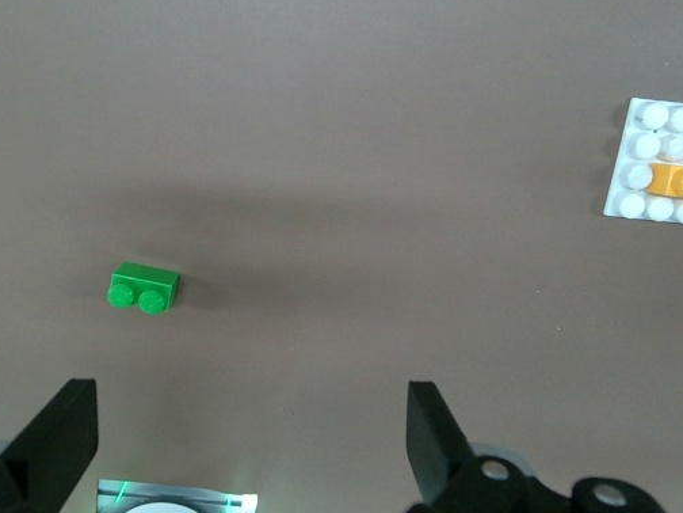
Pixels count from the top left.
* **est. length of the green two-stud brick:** 6.7 cm
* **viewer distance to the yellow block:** 54.8 cm
